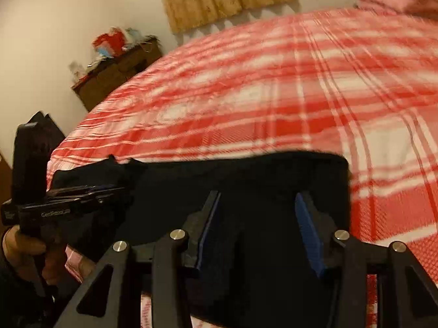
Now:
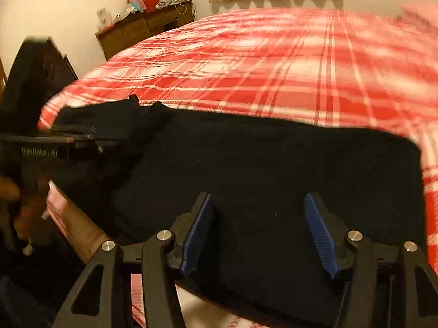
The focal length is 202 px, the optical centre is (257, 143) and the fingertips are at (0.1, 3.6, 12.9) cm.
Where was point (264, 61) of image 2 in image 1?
[215, 96]
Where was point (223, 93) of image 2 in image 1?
[180, 140]
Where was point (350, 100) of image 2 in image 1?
[288, 120]
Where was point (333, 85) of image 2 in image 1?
[274, 108]
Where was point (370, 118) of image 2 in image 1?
[303, 136]
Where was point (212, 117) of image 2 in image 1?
[172, 164]
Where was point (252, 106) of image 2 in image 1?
[201, 148]
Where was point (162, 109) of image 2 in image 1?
[136, 163]
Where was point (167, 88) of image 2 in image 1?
[137, 142]
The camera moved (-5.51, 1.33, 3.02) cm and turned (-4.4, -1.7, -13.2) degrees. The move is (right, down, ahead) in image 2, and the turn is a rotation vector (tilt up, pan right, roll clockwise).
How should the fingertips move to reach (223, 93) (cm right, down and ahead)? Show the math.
Same point in image 1: (180, 140)
Lens distortion: too large to triangulate
Depth by eye ≈ 25.3 cm
Right of the camera = (x − centre x) × depth ÷ focal length = (223 − 257) × 25.3 ÷ 202 = -4.3 cm
Down from the camera = (y − centre y) × depth ÷ focal length = (93 − 143) × 25.3 ÷ 202 = -6.3 cm
Offset = (right, down, depth) − fingertips = (-4.3, -6.3, 25.3) − (0.1, 3.6, 12.9) = (-4.4, -9.9, 12.4) cm
If I closed now, would that point be between the fingertips? no
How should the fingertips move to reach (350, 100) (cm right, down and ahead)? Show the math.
Same point in image 1: (288, 120)
Lens distortion: too large to triangulate
Depth by eye ≈ 20.7 cm
Right of the camera ≈ 10.6 cm
Down from the camera ≈ -4.9 cm
Offset = (right, down, depth) − fingertips = (10.6, -4.9, 20.7) − (0.1, 3.6, 12.9) = (10.5, -8.5, 7.8) cm
If I closed now, would that point be between the fingertips? no
